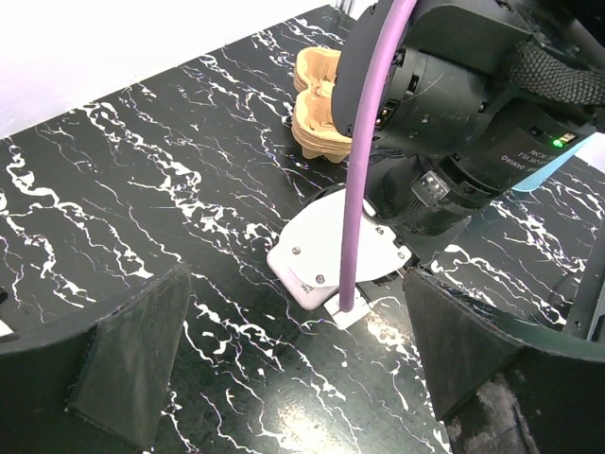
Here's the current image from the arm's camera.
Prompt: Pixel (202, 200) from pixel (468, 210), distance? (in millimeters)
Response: approximately 351 mm

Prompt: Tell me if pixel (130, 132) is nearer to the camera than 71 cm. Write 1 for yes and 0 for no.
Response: 1

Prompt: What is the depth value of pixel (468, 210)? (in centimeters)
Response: approximately 21.3 cm

